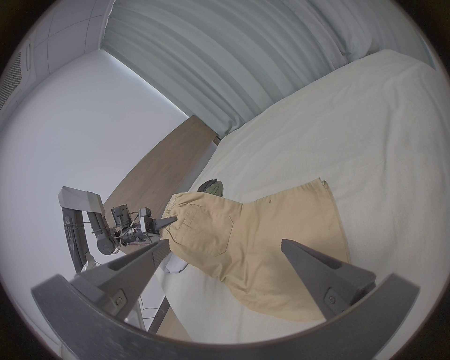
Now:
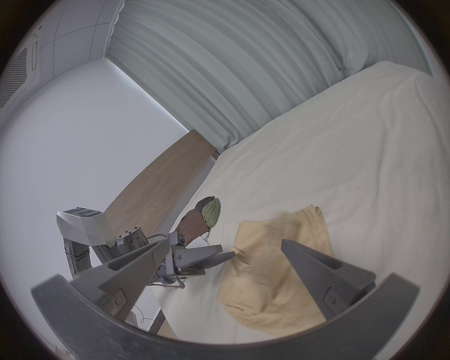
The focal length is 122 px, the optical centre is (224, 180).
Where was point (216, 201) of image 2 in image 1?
[219, 183]
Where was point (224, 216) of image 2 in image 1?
[227, 197]
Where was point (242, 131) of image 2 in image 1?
[244, 115]
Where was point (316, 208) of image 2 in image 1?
[324, 182]
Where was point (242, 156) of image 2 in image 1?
[244, 140]
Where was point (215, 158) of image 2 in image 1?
[216, 144]
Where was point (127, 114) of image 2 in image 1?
[126, 103]
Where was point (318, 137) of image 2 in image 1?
[322, 116]
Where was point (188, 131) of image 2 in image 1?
[188, 116]
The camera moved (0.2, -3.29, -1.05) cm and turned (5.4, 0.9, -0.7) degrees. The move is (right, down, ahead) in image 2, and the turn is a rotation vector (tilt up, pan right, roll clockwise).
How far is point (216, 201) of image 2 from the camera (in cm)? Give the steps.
Same point in image 1: (219, 183)
Lens distortion: small
With the camera's turn undone = (219, 183) rotated by (-5.4, -0.9, 0.7) degrees = (217, 194)
Shift in y = 194 - 201 = -7 px, too small to triangulate
Depth ≈ 63.2 cm
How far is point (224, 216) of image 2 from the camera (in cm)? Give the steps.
Same point in image 1: (227, 197)
Lens distortion: small
With the camera's turn undone = (227, 197) rotated by (-5.4, -0.9, 0.7) degrees = (225, 209)
Shift in y = 209 - 216 = -7 px, too small to triangulate
Depth ≈ 51.0 cm
